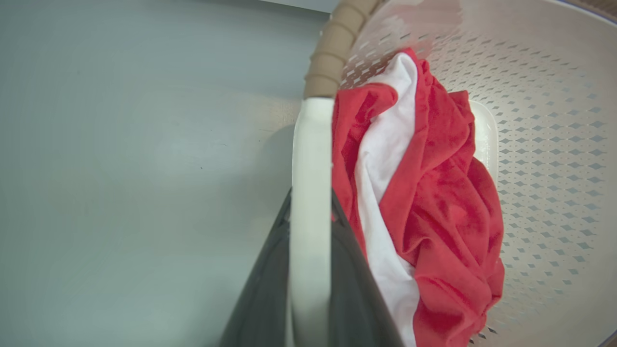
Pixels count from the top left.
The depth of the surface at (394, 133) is 5.4 inches.
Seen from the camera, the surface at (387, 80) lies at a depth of 5.2 inches.
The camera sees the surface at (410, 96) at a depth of 5.4 inches.
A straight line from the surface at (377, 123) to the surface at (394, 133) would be 0.5 inches long.
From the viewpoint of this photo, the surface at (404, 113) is 5.4 inches away.
